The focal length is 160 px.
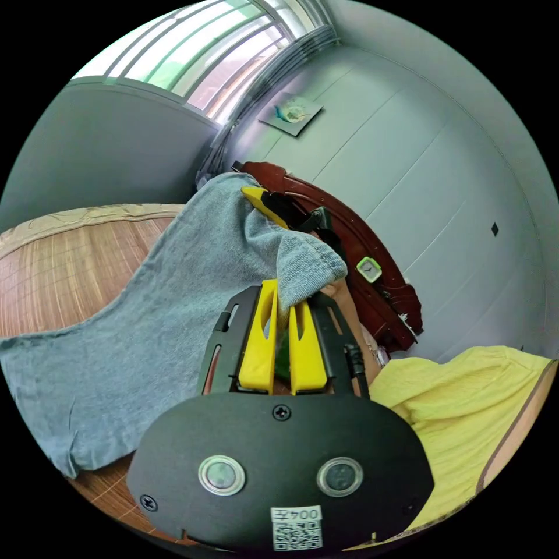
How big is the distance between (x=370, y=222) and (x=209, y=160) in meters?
1.588

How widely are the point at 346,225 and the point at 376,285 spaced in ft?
1.635

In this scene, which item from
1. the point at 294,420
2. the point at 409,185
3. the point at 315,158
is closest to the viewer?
the point at 294,420

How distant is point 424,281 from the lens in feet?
3.419

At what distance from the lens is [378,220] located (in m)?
1.112

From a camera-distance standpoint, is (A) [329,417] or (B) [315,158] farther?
(B) [315,158]

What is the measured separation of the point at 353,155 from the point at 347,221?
626 mm

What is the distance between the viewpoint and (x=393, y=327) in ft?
3.371

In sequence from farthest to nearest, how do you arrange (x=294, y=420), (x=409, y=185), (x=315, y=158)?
(x=315, y=158), (x=409, y=185), (x=294, y=420)

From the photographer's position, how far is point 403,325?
990mm

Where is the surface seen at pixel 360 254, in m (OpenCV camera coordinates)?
(0.586, -0.215, 1.118)

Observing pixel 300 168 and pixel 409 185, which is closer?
pixel 409 185

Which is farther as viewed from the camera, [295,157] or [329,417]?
[295,157]

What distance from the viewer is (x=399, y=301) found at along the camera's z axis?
3.459ft

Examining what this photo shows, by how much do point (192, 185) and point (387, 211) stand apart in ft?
5.993

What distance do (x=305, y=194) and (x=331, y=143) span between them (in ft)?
1.899

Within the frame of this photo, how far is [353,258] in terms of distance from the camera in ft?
3.763

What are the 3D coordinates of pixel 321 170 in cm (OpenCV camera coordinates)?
(35.4, -97.2, 119.5)

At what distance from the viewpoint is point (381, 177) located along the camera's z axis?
3.266 ft

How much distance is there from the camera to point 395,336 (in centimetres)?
103.3

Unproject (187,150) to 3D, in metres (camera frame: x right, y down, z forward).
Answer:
(-0.858, -1.231, 1.065)

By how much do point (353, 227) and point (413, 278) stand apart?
0.670 m

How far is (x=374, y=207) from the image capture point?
3.601ft
